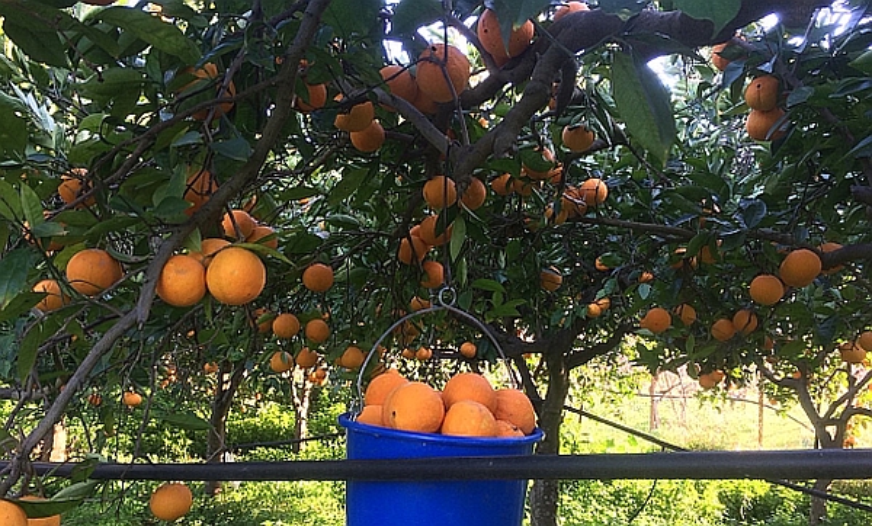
1. Planning a pinch grasp: is the orange fruit near <413, 409> narrower than the 0.17 m finger gap? Write 1 for yes and 0 for no.
1
2. What's the z-distance of the orange fruit near <413, 409> from the camera?
approximately 1.33 m
